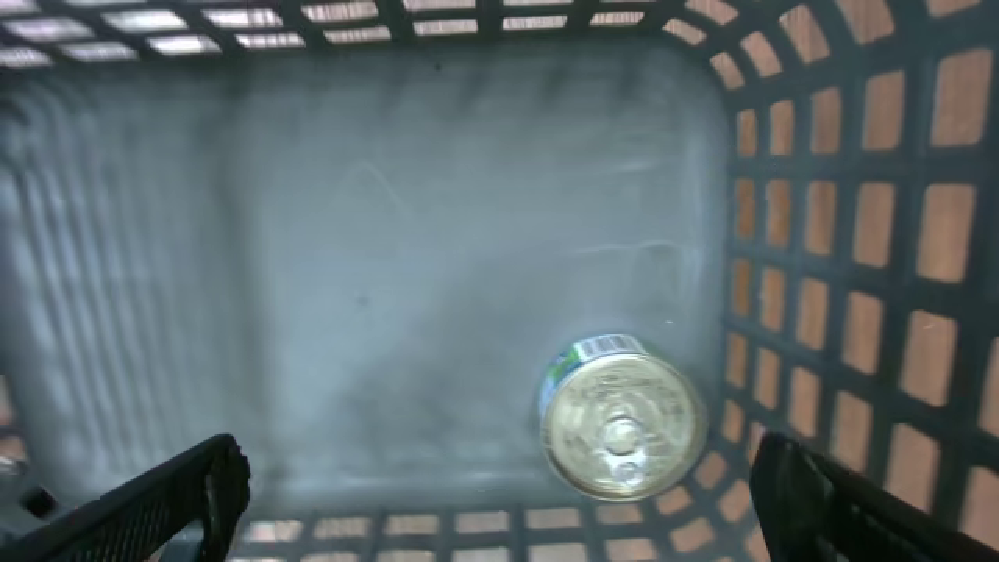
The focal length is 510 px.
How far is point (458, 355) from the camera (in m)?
0.261
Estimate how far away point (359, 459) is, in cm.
27.2
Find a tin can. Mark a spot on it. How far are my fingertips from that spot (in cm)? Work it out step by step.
Where the fingertips would meet: pixel (495, 461), depth ≈ 9.5 cm
Tin can: pixel (622, 412), depth ≈ 23.7 cm
Ahead = object depth - fingertip depth = 23.7 - 9.5 = 14.2 cm
Right of the fingertips ≈ 5.8 cm
Down from the fingertips ≈ 2.8 cm
Straight-line distance = sqrt(ahead^2 + right^2 + down^2) = sqrt(14.2^2 + 5.8^2 + 2.8^2) = 15.6 cm
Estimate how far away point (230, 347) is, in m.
0.261
